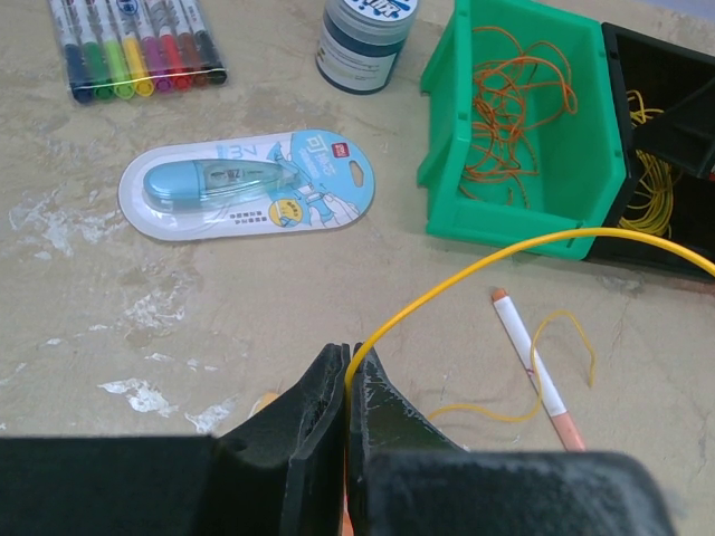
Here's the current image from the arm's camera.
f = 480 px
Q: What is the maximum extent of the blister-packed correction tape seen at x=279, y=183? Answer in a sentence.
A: From one end to the other, the blister-packed correction tape seen at x=279, y=183 is roughly 6.6 inches.
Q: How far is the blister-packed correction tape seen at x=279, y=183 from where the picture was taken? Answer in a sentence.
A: The blister-packed correction tape seen at x=279, y=183 has a depth from the camera of 12.7 inches.
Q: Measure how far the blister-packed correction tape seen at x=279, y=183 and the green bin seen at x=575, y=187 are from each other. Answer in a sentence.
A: A string stretched from the blister-packed correction tape seen at x=279, y=183 to the green bin seen at x=575, y=187 would measure 8.3 inches.
